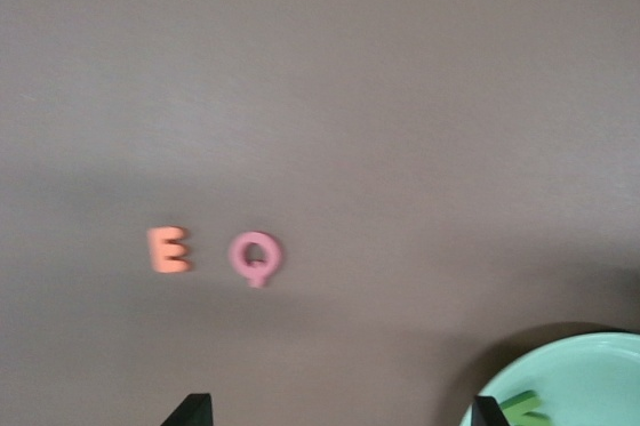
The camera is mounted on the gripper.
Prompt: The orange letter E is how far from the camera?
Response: It's about 309 mm away.

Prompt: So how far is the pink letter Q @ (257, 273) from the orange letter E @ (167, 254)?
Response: Estimated: 65 mm.

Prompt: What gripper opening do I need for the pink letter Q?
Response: Close to 34 mm.

